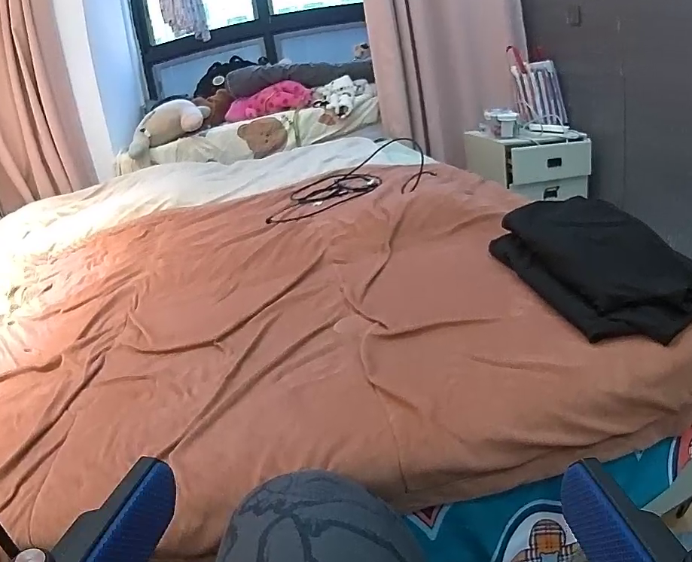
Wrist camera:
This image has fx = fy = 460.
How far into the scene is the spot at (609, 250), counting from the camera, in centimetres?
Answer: 49.4 cm from the camera.
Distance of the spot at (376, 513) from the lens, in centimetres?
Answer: About 26.3 cm.
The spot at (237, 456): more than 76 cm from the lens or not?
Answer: No
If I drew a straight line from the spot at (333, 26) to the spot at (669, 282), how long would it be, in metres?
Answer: 2.694 m
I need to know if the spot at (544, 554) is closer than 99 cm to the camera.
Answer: Yes
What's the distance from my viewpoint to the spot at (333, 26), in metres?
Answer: Somewhere near 2.596 m.
